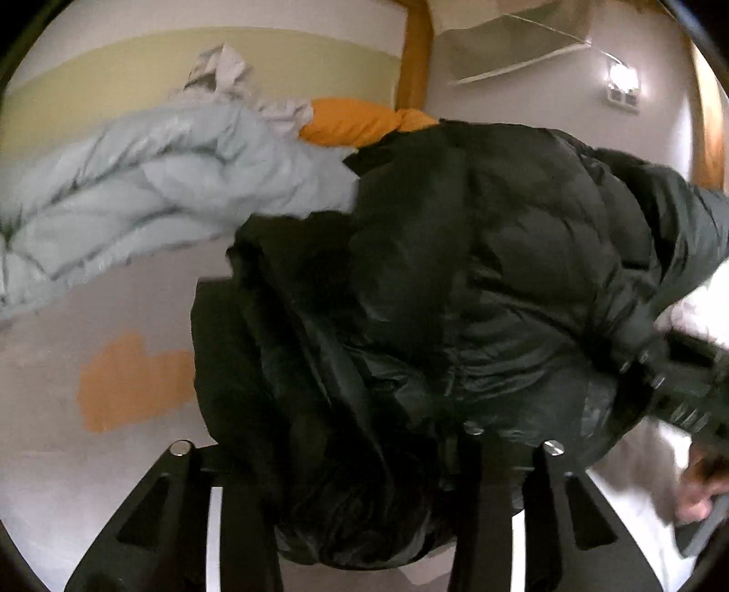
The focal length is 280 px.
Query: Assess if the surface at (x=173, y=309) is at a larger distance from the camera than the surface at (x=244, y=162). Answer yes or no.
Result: no
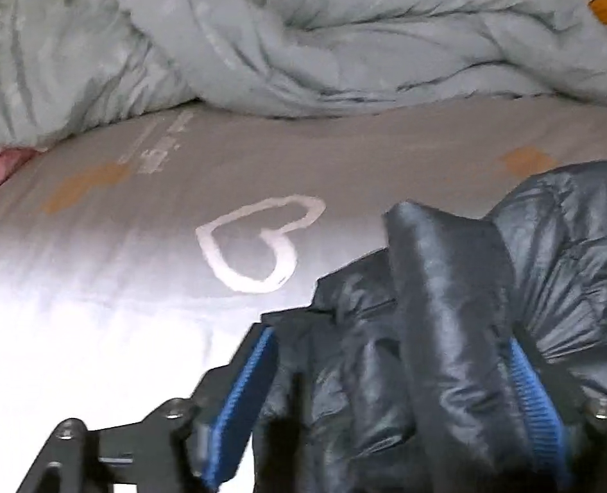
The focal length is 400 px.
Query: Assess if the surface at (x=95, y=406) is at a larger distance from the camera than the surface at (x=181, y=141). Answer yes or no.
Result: no
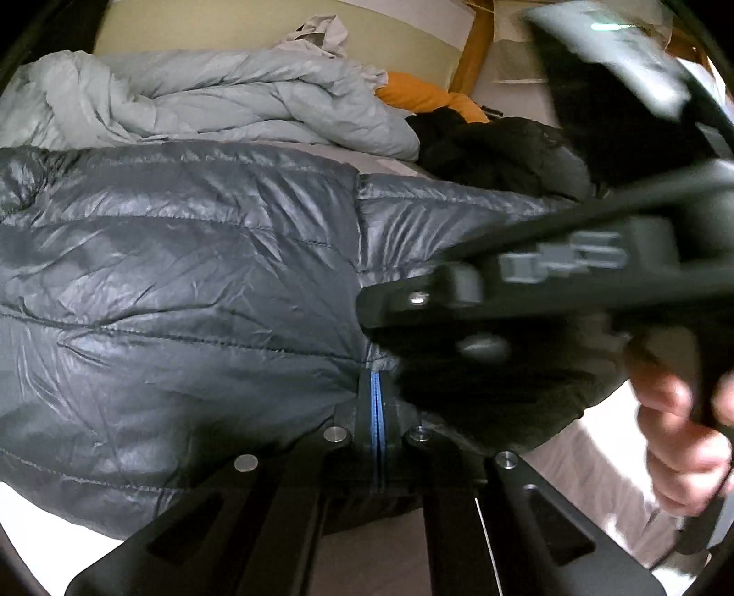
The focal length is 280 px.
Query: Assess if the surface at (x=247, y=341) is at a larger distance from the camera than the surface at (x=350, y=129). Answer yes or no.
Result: no
